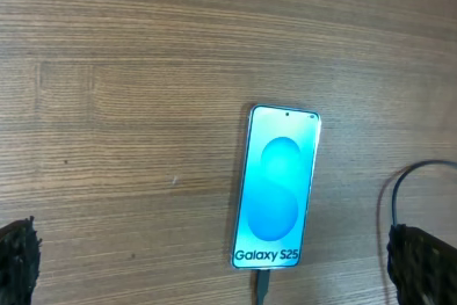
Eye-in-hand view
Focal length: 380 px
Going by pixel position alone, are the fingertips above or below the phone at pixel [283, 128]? Below
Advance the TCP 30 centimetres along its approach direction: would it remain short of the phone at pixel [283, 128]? No
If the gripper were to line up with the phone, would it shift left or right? Right
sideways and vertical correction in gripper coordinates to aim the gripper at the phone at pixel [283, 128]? Right: 5.6 centimetres; down: 8.9 centimetres
